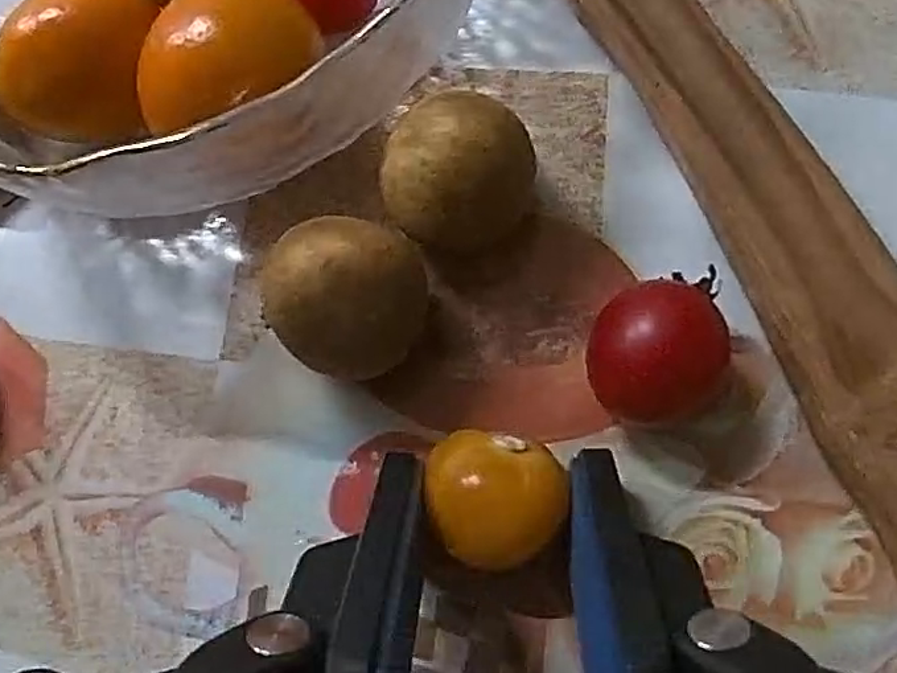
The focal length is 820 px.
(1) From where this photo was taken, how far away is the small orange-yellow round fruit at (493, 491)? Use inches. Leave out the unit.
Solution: 4.4
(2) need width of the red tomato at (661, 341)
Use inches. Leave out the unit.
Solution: 0.9
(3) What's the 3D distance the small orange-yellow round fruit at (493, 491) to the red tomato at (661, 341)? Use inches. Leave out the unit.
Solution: 1.3
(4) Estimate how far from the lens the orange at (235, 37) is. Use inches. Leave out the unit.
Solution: 4.8
